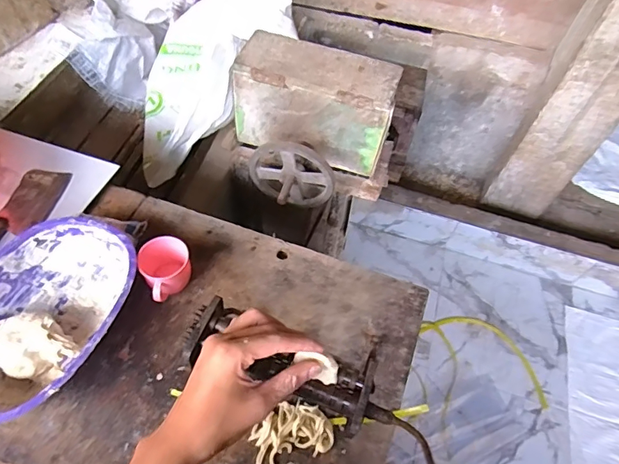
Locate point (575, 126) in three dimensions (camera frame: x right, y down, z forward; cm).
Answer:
(90.2, -35.7, 155.8)

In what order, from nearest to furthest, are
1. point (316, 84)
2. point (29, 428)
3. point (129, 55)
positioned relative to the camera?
point (29, 428), point (316, 84), point (129, 55)

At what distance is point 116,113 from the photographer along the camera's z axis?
1527mm

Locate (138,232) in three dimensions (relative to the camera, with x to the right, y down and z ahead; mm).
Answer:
(-286, 1, 767)

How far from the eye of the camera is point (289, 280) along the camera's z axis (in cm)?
76.1

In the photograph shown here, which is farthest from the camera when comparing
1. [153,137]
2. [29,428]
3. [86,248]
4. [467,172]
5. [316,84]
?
[467,172]

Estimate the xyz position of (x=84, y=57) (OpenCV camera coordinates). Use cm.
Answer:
(-71.0, -55.1, 145.0)

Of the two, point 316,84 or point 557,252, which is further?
point 557,252

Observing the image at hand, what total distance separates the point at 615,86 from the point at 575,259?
24.40 inches

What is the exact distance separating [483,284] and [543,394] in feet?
1.380

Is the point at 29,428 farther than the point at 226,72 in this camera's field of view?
No

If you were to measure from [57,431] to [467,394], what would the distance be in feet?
4.145

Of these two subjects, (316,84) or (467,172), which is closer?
(316,84)

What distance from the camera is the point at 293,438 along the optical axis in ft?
2.017

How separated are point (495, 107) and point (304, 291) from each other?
1.367 meters

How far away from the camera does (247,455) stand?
0.602 m

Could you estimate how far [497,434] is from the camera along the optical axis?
1445 mm

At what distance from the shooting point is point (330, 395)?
41.9 cm

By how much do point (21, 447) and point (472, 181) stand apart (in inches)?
76.42

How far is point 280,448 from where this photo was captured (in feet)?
1.993

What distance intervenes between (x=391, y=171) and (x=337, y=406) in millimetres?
1400

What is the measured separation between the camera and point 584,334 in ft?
5.548

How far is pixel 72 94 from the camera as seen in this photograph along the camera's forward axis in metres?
1.492
